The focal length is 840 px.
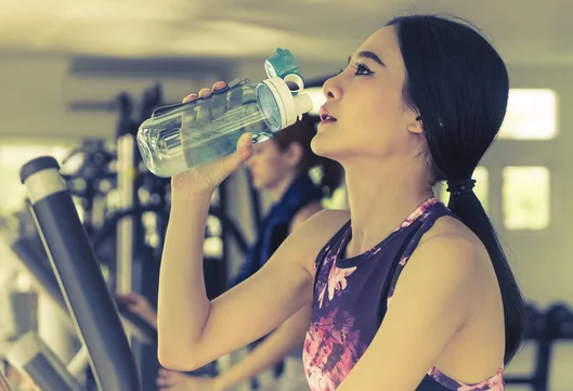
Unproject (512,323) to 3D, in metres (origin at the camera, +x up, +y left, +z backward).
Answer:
(-0.15, -0.26, -0.98)

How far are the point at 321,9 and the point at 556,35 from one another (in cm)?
145

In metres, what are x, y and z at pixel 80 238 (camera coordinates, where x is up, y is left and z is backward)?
(-0.04, 0.18, -0.75)

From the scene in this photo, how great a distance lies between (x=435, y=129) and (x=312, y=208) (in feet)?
3.28

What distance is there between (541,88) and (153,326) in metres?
4.83

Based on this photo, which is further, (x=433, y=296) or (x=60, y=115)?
(x=60, y=115)

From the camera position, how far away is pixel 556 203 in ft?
18.5

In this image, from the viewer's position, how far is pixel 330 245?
102 cm

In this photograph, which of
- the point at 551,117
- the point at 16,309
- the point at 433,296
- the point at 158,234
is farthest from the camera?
the point at 551,117

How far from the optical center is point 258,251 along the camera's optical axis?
6.61ft

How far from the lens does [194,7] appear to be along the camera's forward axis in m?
4.07

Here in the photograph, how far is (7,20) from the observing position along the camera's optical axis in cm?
450

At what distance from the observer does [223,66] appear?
5.91m

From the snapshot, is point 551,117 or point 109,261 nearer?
point 109,261

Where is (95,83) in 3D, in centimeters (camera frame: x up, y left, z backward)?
(76, 131, -579)

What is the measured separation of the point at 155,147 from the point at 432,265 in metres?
0.41

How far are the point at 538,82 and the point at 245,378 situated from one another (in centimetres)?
452

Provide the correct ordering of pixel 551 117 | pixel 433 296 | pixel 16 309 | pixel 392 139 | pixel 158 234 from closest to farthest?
pixel 433 296 → pixel 392 139 → pixel 158 234 → pixel 16 309 → pixel 551 117

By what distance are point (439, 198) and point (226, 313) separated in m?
0.29

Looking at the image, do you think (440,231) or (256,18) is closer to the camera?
(440,231)

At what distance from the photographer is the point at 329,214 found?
1.10 m

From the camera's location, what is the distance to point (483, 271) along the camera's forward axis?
32.4 inches

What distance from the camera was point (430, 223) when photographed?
887 millimetres
